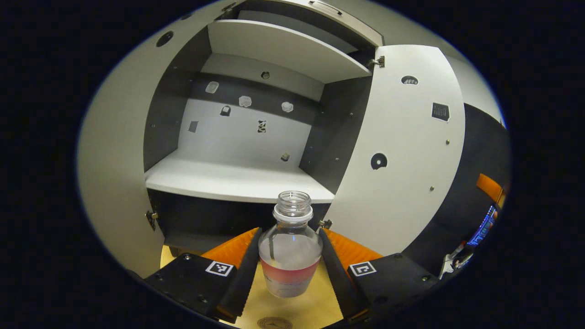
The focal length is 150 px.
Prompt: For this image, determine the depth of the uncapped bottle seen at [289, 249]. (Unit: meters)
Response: 0.099 m.

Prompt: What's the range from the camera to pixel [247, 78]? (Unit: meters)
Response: 0.405 m.

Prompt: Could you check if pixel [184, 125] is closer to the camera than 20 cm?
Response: No.

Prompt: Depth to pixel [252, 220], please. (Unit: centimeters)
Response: 41.3 cm.

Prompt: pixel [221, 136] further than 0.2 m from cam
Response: Yes.

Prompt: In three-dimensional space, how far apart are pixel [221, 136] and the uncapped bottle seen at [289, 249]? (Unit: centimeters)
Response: 47.6 cm.

